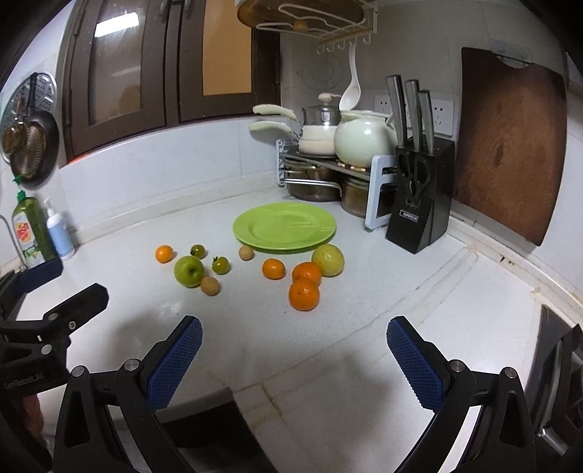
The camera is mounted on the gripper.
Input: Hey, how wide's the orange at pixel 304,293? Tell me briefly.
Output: roughly 40mm
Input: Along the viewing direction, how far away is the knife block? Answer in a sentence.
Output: That's 377mm.
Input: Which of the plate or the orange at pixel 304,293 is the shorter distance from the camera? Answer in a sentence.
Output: The orange is nearer the lens.
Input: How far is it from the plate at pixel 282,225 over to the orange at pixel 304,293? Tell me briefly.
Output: Around 249mm.
